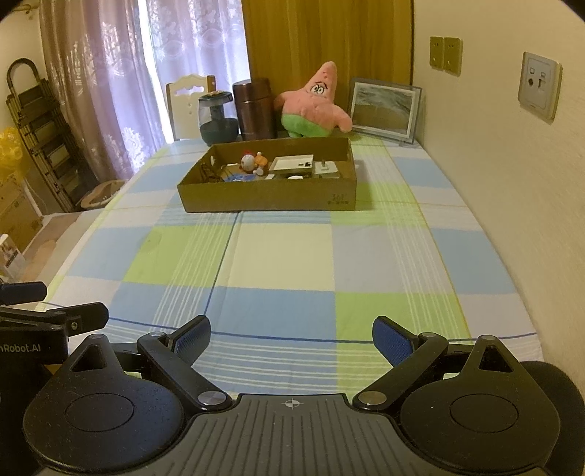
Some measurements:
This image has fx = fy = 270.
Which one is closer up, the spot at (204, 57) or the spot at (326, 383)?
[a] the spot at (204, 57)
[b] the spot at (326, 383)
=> b
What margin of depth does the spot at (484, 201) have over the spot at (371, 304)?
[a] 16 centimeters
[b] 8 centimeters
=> b
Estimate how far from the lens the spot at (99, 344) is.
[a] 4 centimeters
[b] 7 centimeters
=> b
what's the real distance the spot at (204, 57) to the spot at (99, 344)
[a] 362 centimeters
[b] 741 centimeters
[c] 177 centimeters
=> c
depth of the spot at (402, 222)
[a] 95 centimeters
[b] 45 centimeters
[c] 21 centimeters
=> b
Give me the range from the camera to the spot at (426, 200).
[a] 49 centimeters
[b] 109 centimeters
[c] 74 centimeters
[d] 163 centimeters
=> a
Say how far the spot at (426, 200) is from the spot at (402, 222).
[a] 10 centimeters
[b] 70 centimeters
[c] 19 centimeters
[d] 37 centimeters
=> a
